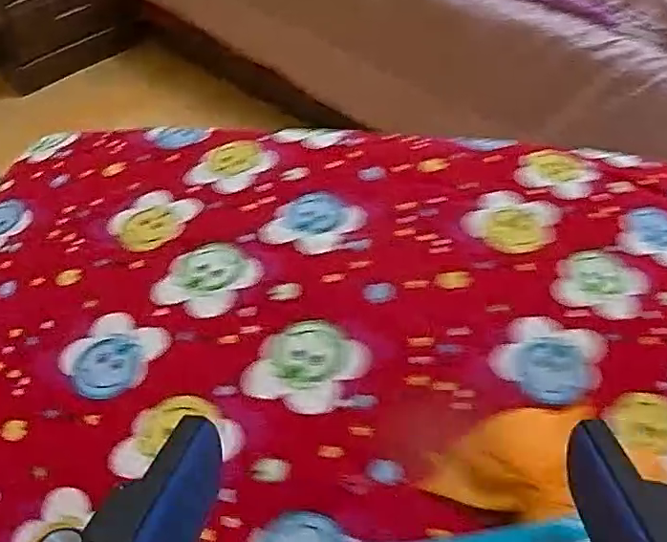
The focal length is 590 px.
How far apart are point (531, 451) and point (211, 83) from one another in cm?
146.8

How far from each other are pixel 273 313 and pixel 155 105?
1.321 m

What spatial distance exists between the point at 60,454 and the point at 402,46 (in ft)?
2.966

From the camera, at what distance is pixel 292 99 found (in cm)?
125.4

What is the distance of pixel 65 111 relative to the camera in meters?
1.404

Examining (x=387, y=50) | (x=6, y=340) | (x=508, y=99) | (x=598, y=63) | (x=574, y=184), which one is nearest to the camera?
(x=6, y=340)

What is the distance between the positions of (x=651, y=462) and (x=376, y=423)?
0.094 metres

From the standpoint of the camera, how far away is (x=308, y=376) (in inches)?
7.88

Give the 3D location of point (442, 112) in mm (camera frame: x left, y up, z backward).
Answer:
(-179, 265, -943)

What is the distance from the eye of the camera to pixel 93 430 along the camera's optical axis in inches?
7.22

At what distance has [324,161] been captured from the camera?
28.6 cm

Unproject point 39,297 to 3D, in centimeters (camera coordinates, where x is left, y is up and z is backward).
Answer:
(12.4, -1.1, -22.6)

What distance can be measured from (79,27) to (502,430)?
5.620 feet

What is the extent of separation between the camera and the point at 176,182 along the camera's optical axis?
0.909 feet

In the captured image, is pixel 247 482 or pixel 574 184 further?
pixel 574 184

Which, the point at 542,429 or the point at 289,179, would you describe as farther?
the point at 289,179

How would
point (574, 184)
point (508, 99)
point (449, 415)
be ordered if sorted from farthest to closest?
point (508, 99) → point (574, 184) → point (449, 415)

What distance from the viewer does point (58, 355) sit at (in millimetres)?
206

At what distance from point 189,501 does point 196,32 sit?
4.967 feet

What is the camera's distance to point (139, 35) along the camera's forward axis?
1632mm

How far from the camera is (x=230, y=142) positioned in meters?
0.300

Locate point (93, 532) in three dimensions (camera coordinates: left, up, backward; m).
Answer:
(0.038, -0.040, -0.079)

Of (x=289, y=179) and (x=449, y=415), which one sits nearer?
(x=449, y=415)
